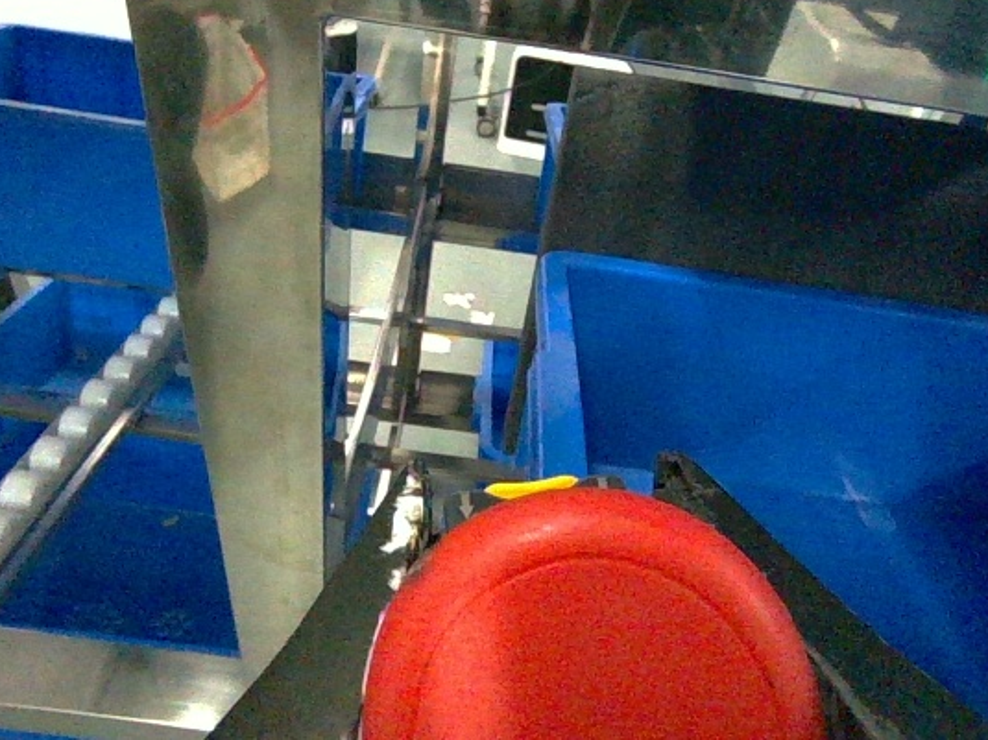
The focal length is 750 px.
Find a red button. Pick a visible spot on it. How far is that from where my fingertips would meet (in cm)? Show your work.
Where the fingertips would meet: pixel (546, 484), depth ≈ 10.0 cm
Red button: pixel (591, 622), depth ≈ 6.3 cm
Ahead = object depth − fingertip depth = 6.3 − 10.0 = -3.7 cm
Right of the fingertips ≈ 0.1 cm
Down from the fingertips ≈ 0.3 cm
Distance = √(ahead² + right² + down²) = √((-3.7)² + 0.1² + 0.3²) = 3.7 cm
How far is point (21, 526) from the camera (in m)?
0.460
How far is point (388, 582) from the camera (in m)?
0.067
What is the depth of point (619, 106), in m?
0.432
